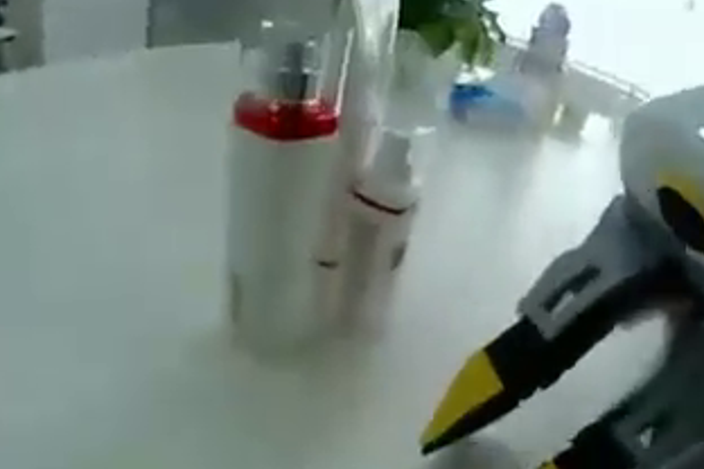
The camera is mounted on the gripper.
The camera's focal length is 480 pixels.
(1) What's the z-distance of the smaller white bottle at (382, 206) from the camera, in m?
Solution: Its depth is about 0.229m.
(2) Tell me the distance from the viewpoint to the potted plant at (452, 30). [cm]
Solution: That's 82.1cm.
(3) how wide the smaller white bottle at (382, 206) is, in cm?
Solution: I'd say 3.3cm.
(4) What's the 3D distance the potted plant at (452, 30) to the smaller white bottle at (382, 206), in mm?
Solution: 821mm
